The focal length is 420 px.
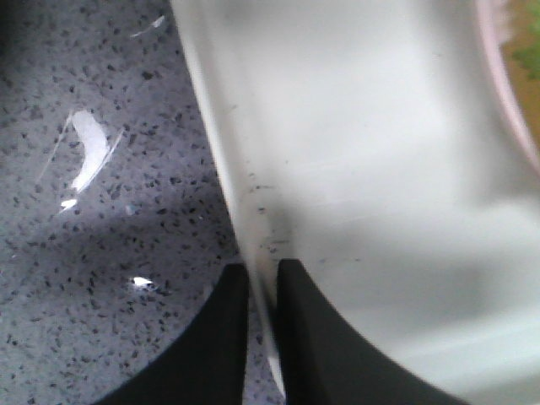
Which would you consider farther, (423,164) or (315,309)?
(423,164)

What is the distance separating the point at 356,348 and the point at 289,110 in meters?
0.076

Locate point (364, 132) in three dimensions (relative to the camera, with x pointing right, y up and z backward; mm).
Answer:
(33, 16, -132)

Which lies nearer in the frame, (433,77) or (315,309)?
(315,309)

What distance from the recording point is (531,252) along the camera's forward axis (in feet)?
0.462

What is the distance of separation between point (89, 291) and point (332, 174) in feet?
0.284

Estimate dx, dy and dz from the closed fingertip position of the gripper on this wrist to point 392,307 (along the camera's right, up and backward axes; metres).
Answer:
(0.038, -0.007, -0.002)

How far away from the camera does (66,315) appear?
0.443 feet

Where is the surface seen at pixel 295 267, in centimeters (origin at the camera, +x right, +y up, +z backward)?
(0.9, -2.3, -11.0)

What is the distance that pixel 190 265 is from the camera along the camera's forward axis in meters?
0.109

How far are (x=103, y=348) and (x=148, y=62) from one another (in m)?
0.093

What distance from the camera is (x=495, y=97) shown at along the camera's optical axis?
12.6cm

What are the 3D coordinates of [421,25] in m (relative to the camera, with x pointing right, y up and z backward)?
(0.049, 0.048, -0.128)

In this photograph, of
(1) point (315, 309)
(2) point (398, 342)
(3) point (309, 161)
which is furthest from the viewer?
(3) point (309, 161)

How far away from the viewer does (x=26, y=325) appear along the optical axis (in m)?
0.135

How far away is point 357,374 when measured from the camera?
0.216 feet

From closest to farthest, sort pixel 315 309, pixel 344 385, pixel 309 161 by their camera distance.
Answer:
pixel 344 385, pixel 315 309, pixel 309 161

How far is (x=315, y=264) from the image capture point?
0.134 m

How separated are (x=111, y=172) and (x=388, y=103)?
8.5 centimetres

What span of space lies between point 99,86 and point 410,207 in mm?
107

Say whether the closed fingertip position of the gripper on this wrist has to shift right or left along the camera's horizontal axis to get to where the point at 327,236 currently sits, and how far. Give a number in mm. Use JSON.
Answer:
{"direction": "right", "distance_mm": 21}

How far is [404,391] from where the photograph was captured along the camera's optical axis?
6.1 centimetres

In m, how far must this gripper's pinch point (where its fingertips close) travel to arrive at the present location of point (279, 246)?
0.017

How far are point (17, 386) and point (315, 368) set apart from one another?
0.390 feet

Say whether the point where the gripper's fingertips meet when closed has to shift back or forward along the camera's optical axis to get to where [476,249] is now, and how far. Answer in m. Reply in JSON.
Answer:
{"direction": "forward", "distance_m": 0.020}

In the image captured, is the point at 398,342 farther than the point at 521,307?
No

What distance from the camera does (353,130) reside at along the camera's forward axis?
132 millimetres
